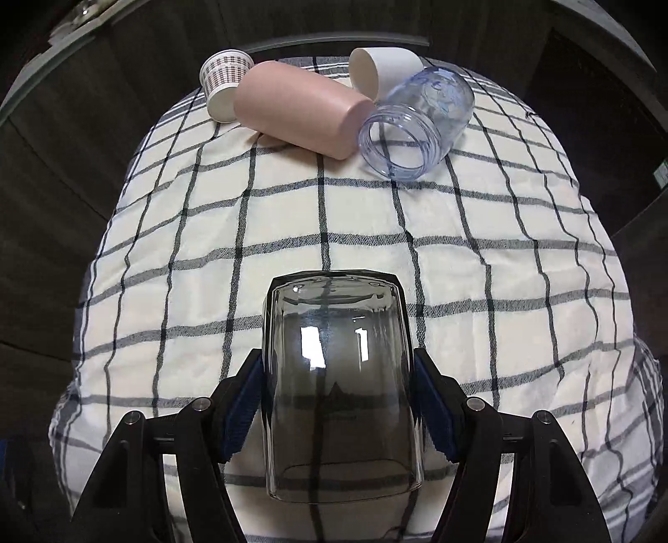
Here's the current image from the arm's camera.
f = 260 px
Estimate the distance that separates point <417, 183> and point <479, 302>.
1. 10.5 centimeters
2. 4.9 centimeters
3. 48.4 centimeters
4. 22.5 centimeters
1.
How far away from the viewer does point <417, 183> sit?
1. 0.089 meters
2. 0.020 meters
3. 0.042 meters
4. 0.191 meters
4.
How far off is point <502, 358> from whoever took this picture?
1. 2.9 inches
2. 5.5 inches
2.
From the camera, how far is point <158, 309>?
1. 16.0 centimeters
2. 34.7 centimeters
1.
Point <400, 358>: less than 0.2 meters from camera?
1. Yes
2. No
1.
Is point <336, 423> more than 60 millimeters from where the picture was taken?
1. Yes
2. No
1.
